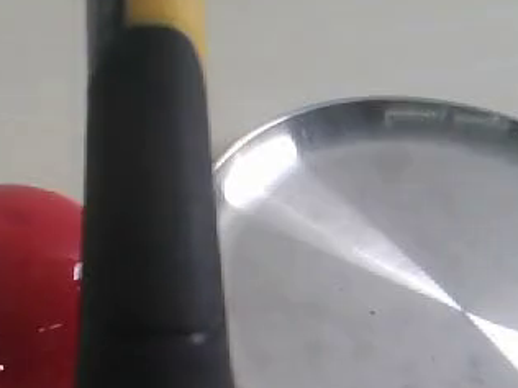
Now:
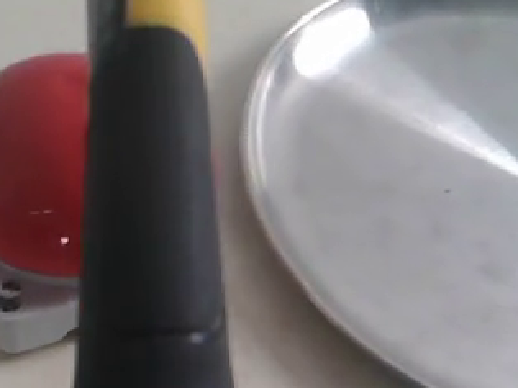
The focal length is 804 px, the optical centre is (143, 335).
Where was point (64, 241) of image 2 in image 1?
[1, 368]
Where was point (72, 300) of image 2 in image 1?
out of view
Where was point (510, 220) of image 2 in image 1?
[431, 343]
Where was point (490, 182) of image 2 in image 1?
[412, 305]
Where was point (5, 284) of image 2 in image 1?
out of view
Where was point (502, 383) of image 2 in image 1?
out of view
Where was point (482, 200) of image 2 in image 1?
[405, 323]
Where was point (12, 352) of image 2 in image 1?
out of view
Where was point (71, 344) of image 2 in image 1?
out of view
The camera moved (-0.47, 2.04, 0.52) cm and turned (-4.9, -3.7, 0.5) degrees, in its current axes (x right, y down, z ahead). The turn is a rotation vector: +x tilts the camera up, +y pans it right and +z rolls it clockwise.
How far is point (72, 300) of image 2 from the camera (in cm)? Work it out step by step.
Same point in image 1: out of view, so can't triangulate
Depth ≈ 27.6 cm
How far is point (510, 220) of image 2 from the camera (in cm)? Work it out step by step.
Same point in image 1: (431, 343)
Lens distortion: small
Corrected for the turn = (431, 343) rotated by (4.9, 3.7, -0.5) degrees = (492, 271)
Disparity in y = 271 - 220 = 51 px
Pixels from centre = 271 - 335 = -64 px
Depth = (focal length · move down - pixels from centre · move ahead) / disparity = (804 · 2.04 - (-64) · 0.52) / 51 = (1640.16 - (-33.28)) / 51 = 1673.44 / 51 = 32.8 cm
